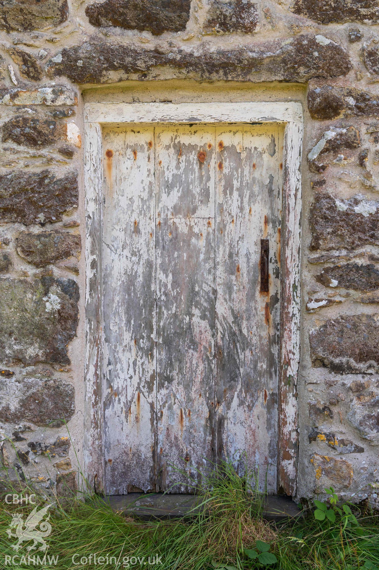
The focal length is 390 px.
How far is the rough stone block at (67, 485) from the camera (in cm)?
176.2
